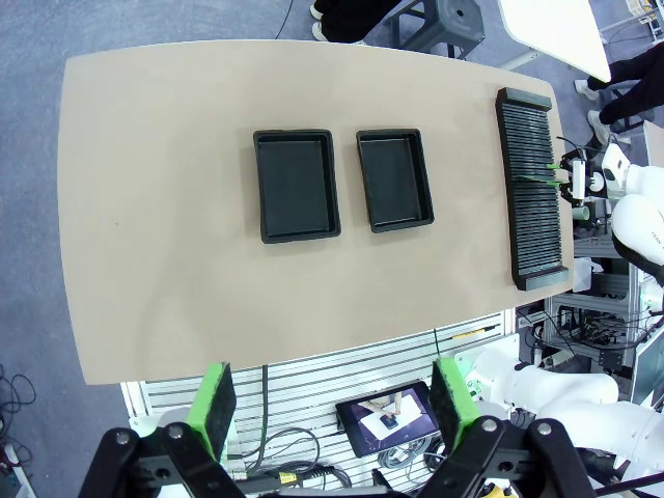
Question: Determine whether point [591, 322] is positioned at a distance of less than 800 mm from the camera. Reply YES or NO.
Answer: NO

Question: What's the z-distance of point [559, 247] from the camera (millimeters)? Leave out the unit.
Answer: 855

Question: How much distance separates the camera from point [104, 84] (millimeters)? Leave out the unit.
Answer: 524

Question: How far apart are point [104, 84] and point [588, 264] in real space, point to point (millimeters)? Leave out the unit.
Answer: 2322

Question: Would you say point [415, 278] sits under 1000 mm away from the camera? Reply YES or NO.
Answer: YES

